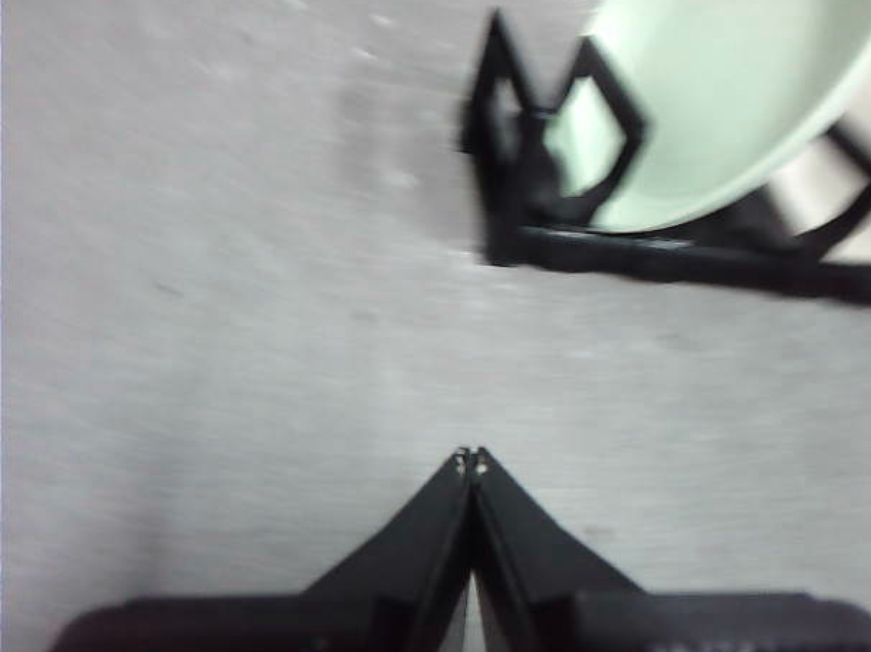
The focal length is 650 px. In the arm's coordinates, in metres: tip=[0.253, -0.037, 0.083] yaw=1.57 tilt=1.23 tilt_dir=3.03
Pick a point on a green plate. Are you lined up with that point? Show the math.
Green plate: pixel (719, 101)
Spot straight below the gripper: (387, 638)
Gap right in the image ≈ 0.118 m
Gap up in the image ≈ 0.225 m
Image right, in the arm's axes = (cos(yaw), sin(yaw)) = (cos(1.57), sin(1.57)) = (0.001, 1.000)
Image up, in the arm's axes = (-sin(yaw), cos(yaw)) = (-1.000, 0.001)
Move = gap right × image right + gap up × image up = 0.118 × (0.001, 1.000) + 0.225 × (-1.000, 0.001) = (-0.225, 0.118) m
Goal = tip + move = (0.253, -0.037) + (-0.225, 0.118) = (0.028, 0.081) m
Length of the move = √((-0.225)² + 0.118²) = 0.254 m
Lined up (within 0.02 m)? 0.254 ≥ 0.02, so no
